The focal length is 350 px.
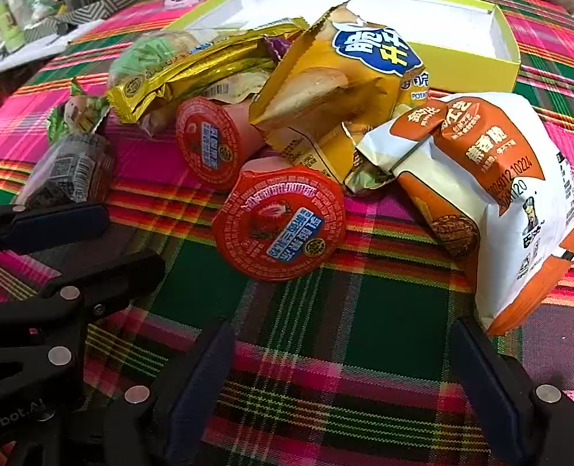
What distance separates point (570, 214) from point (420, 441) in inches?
3.96

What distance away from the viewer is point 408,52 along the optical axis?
0.12 m

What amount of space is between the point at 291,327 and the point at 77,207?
11.5 cm

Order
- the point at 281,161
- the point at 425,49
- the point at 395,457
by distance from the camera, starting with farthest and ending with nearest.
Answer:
the point at 425,49, the point at 281,161, the point at 395,457

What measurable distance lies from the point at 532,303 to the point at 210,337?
9.9 cm

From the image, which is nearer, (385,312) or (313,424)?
(313,424)

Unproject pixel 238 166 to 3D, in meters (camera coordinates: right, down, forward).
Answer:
(-0.022, -0.029, 0.156)

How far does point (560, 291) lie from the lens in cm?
11.3

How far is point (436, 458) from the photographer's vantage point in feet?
0.29

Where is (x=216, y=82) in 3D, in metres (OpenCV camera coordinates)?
(-0.042, -0.084, 0.185)

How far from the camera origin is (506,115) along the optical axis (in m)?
0.09

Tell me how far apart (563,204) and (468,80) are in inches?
5.17

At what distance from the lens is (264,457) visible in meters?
0.10

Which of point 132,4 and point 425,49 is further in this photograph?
point 132,4

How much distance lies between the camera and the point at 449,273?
0.423ft

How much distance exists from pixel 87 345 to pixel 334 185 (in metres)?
0.12

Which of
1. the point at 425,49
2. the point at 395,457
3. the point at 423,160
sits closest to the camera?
the point at 395,457

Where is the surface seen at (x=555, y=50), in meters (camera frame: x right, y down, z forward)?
(0.277, -0.197, 0.256)

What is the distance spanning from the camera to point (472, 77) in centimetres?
18.8

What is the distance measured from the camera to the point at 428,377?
0.11 meters

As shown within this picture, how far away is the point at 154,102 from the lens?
169mm

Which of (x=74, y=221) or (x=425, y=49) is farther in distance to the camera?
(x=425, y=49)

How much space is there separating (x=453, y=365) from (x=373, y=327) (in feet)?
0.11
